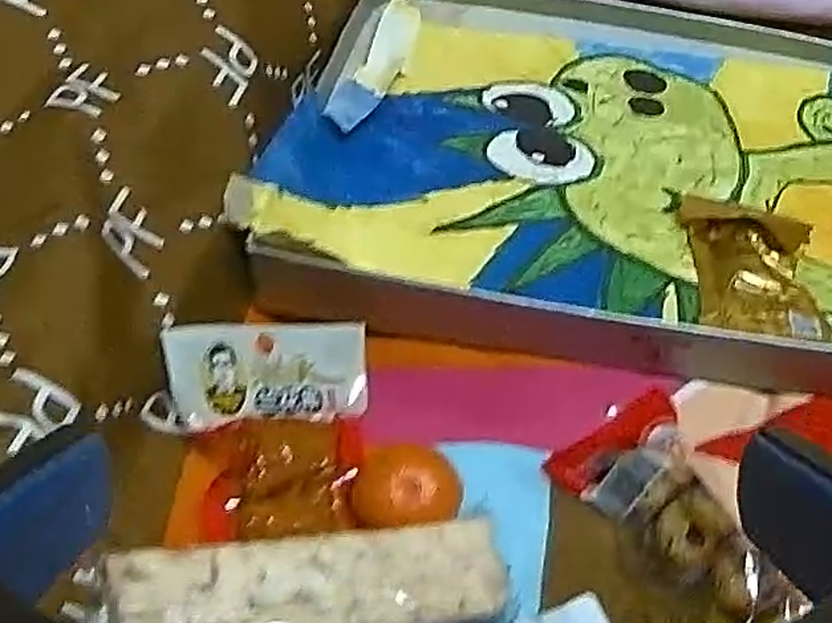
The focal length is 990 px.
### Horizontally speaking, is the white-topped packet at x=264, y=379 between the gold wrapped snack at x=757, y=280 and the left edge of the image?
Yes

### After rotating the image 180 degrees, would the pale rice bar at x=304, y=585 be shown higher than the gold wrapped snack at x=757, y=280?
Yes

### Which direction, right or left, would you tug the gold wrapped snack at x=757, y=280 to get it nearer the middle of the image?
Left

### First claim: the pale rice bar at x=304, y=585 is not nearer the camera than the gold wrapped snack at x=757, y=280. Second claim: the gold wrapped snack at x=757, y=280 is not nearer the camera than the pale rice bar at x=304, y=585. Which is mistaken, the second claim or the first claim?
The first claim

### Assuming they are the same real size, which would fill less of this camera's frame, the pale rice bar at x=304, y=585 or the gold wrapped snack at x=757, y=280?
The gold wrapped snack

### If y coordinates were measured upward from the bottom edge of the photo, which of the white-topped packet at x=264, y=379 or the pale rice bar at x=304, y=585 would have the smaller y?
The pale rice bar

